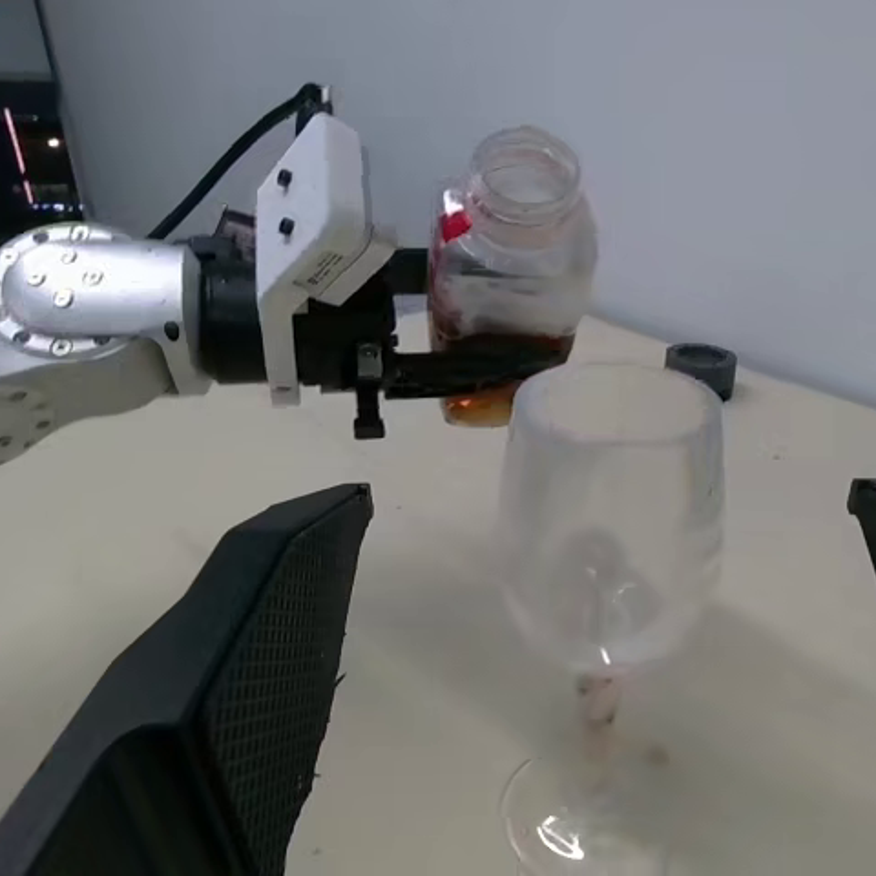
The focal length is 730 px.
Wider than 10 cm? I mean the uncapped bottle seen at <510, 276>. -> No
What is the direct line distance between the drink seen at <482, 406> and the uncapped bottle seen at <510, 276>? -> 6.0 cm
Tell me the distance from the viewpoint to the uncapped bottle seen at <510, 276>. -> 25.7 cm
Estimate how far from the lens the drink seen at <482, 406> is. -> 29.6 cm
